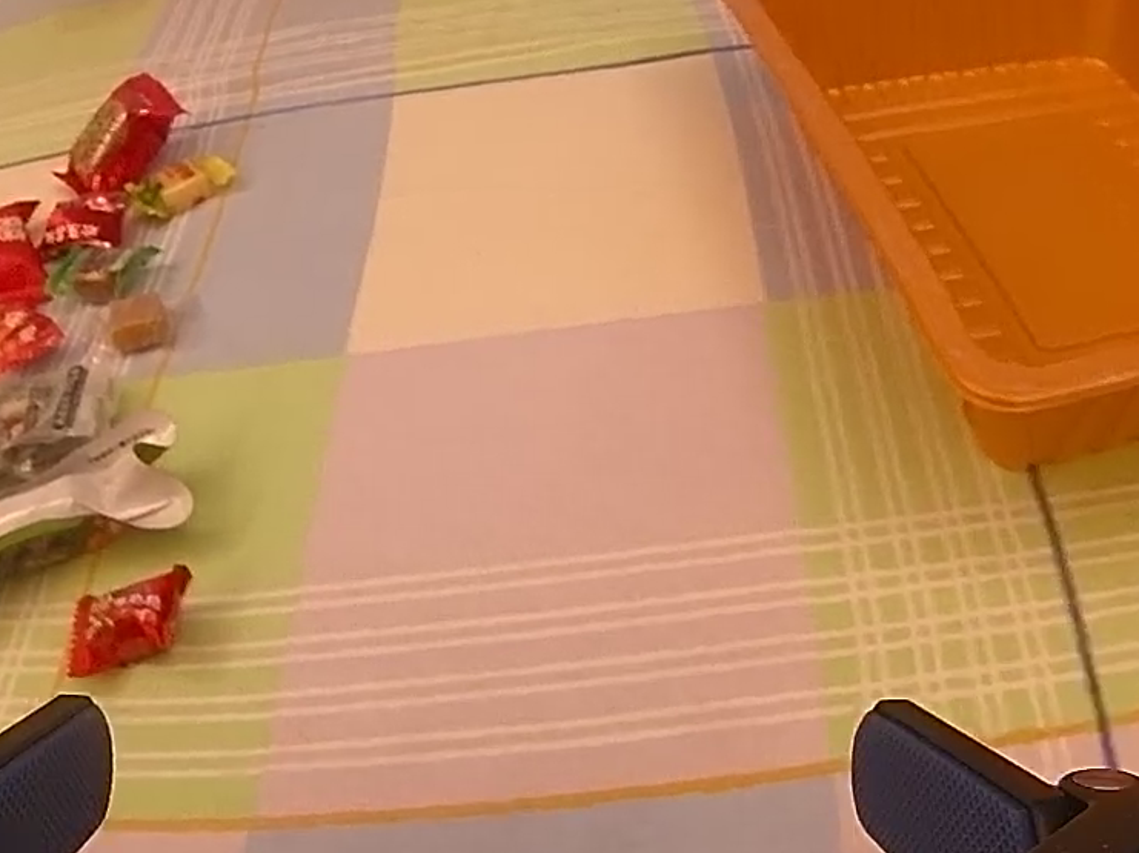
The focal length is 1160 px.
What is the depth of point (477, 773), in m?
0.28
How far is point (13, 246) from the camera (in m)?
0.46
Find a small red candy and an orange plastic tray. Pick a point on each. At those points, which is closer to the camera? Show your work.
Small red candy: pixel (120, 143), depth: about 49.0 cm
Orange plastic tray: pixel (1138, 219), depth: about 38.1 cm
Comparison: 38.1 < 49.0
Answer: orange plastic tray
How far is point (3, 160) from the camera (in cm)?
55.5
